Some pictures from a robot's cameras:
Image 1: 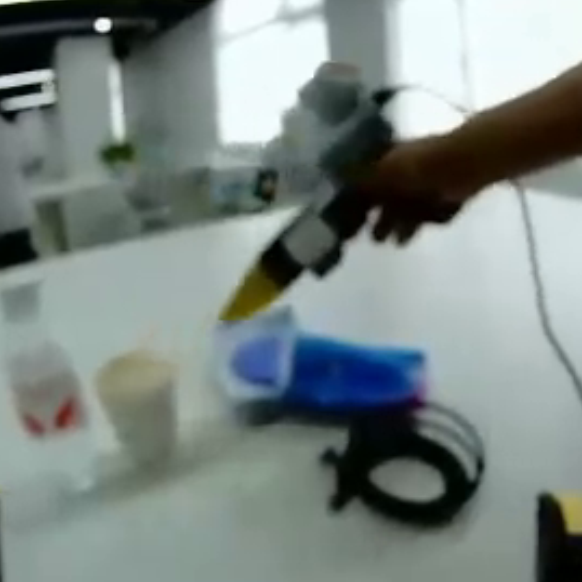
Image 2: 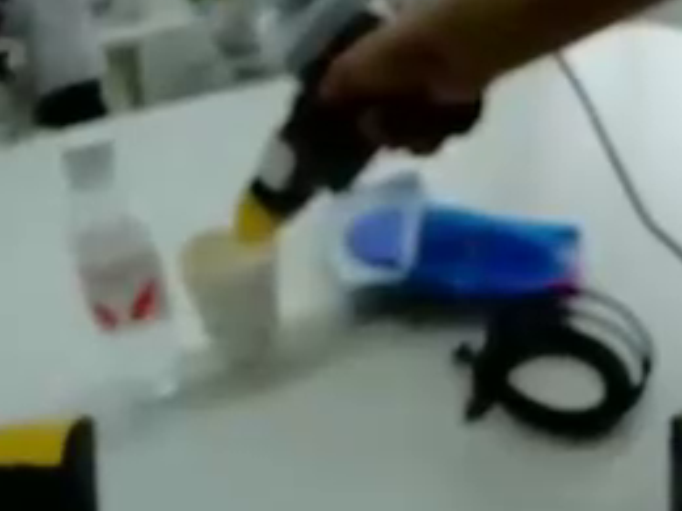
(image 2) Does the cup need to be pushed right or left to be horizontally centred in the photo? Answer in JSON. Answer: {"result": "right"}
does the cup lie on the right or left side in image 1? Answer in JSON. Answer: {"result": "left"}
